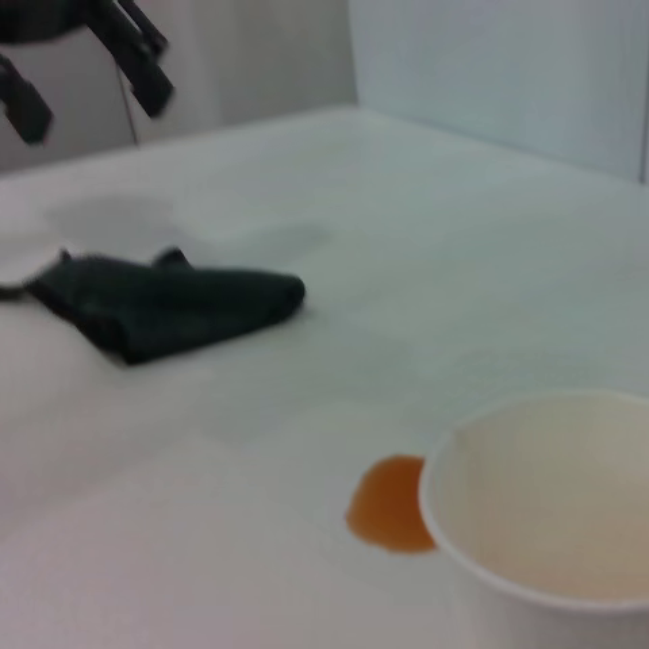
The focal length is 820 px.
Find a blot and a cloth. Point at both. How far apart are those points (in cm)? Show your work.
Blot: at (383, 517), depth ≈ 30.0 cm
Cloth: at (142, 311), depth ≈ 40.8 cm
Offset across the image ≈ 14.9 cm
Depth offset = 40.8 - 30.0 = 10.8 cm
Distance = √(offset across the image² + depth offset²) = √(14.9² + 10.8²) = 18.4 cm
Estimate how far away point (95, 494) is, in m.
0.32
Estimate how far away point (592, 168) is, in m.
0.63
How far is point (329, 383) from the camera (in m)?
0.38
